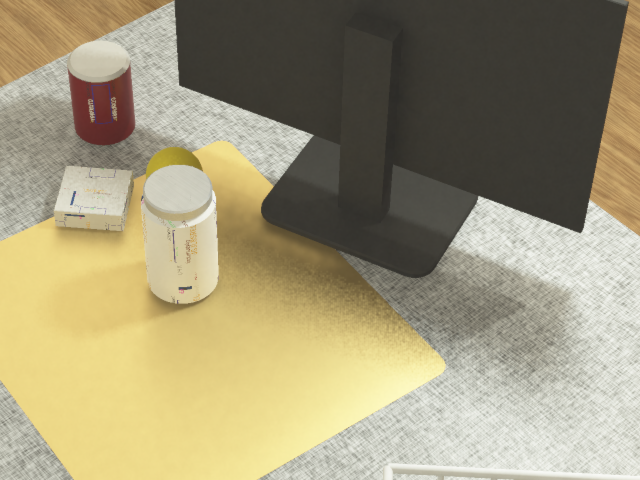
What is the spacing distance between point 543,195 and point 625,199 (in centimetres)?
125.7

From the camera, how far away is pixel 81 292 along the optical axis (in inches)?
71.14

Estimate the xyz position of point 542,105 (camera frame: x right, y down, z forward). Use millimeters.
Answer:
(230, -139, 1677)

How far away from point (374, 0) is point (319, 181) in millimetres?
298

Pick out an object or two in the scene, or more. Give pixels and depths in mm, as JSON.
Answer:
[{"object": "can", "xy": [101, 93], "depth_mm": 1904}, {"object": "monitor", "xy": [414, 109], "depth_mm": 1768}]

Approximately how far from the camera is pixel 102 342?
1.758m

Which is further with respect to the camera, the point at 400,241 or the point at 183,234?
the point at 400,241

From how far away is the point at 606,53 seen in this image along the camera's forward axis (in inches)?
62.71

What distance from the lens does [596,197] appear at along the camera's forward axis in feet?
9.773

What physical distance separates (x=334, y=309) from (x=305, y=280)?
0.175 feet

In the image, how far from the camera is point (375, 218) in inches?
73.81

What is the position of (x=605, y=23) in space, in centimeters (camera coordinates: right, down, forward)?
(27.6, -20.9, 156.9)

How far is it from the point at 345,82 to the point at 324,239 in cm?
20.1

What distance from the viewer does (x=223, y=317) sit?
5.860 feet

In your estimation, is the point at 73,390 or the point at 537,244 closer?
the point at 73,390

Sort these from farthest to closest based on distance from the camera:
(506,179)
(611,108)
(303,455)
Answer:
(611,108)
(506,179)
(303,455)

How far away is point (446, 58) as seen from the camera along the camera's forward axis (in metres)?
1.697

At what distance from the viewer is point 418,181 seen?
75.77 inches
